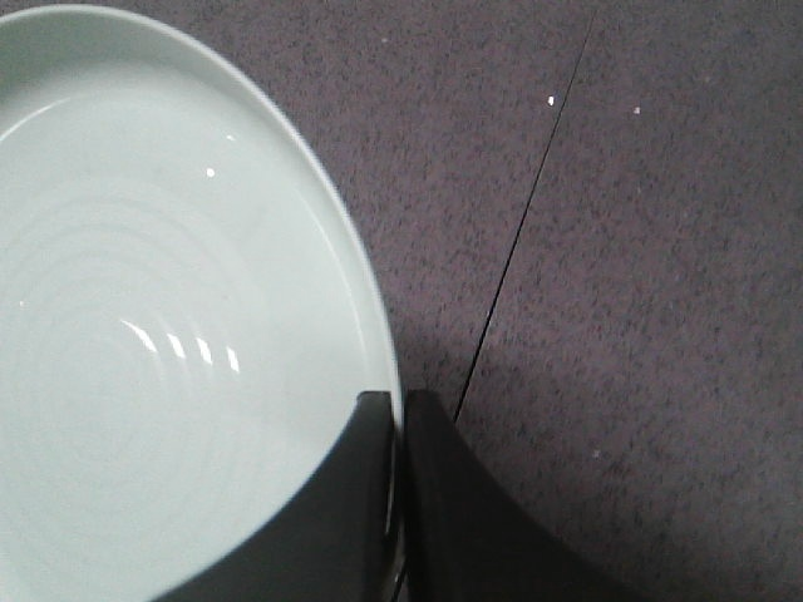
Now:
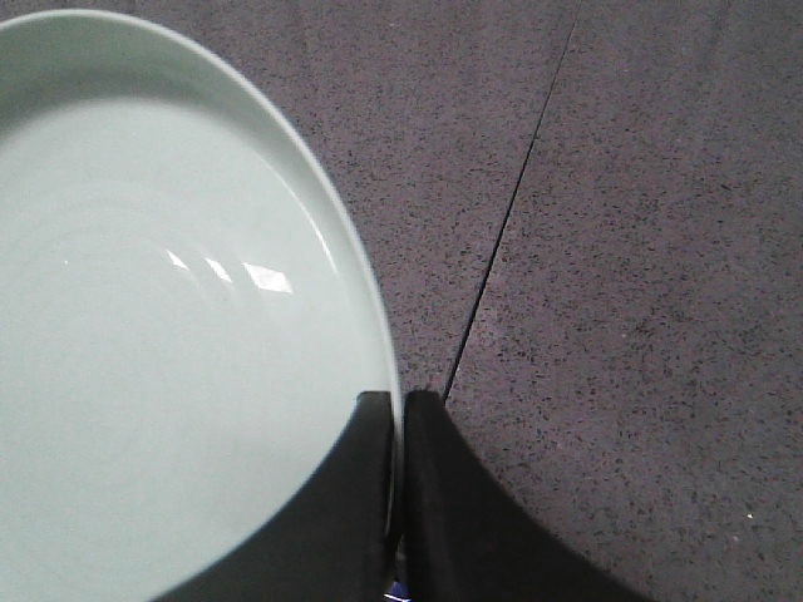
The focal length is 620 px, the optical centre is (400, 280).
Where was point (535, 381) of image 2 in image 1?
hidden
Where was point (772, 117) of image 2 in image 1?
[798, 189]
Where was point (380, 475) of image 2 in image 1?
on the gripper
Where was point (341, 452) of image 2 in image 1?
on the gripper
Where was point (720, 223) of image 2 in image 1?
[718, 344]
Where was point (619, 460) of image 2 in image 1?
out of view
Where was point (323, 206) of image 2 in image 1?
moved
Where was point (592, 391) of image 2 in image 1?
hidden
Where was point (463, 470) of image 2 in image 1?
on the gripper
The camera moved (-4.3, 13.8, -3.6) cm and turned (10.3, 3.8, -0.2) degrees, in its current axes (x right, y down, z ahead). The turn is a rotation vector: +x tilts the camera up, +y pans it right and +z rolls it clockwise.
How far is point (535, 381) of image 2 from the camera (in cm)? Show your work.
Same point in image 1: hidden, so can't triangulate
Depth by eye ≈ 31.7 cm
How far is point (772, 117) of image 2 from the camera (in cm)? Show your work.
Same point in image 1: (798, 189)
Lens distortion: small
Corrected for the turn = (798, 189) rotated by (-10.3, -3.8, 0.2) degrees = (739, 304)
Shift in y = 304 - 117 = 187 px
Pixels from centre = 304 - 280 = 24 px
Depth = (focal length * move down - pixels from centre * move ahead) / shift = (620 * 13.8 - 24 * (-3.6)) / 187 = (8556 - (-86.4)) / 187 = 8642.4 / 187 = 46.2 cm
